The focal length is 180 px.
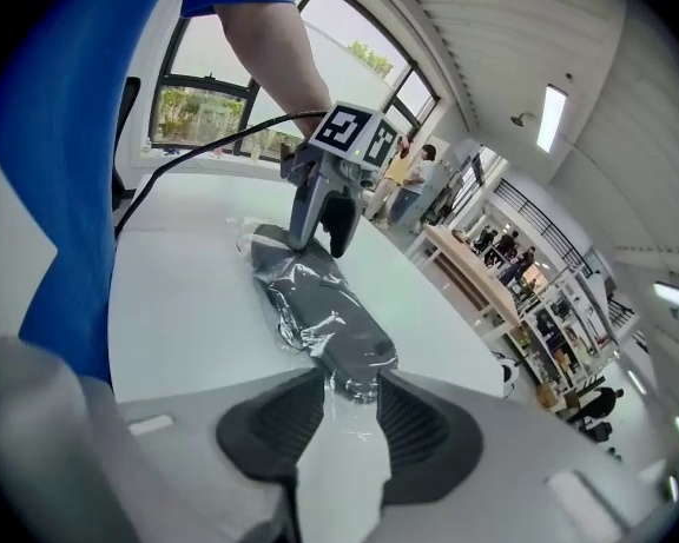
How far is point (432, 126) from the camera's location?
2342 mm

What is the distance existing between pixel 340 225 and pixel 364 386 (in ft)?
0.725

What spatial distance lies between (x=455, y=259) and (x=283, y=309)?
1.310 m

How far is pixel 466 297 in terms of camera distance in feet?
9.450

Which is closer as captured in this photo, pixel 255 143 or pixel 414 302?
pixel 414 302

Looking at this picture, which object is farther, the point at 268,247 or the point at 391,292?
the point at 391,292

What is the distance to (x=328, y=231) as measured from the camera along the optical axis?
0.913 ft

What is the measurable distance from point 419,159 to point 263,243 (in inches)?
133.79

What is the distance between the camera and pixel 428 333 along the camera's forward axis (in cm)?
30.1

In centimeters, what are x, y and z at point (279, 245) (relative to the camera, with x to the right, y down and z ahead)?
(-7.9, -3.5, 23.1)

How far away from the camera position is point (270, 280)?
0.659 ft

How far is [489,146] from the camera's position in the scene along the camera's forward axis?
250.7 centimetres

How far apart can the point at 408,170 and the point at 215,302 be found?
346.4 cm

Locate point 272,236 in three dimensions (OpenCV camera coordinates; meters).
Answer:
(-0.093, -0.050, 0.241)

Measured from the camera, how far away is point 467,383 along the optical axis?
246 mm

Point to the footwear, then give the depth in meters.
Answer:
(325, 311), 0.200 meters

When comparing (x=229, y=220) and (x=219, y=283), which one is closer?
(x=219, y=283)

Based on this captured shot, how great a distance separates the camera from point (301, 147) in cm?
18.9
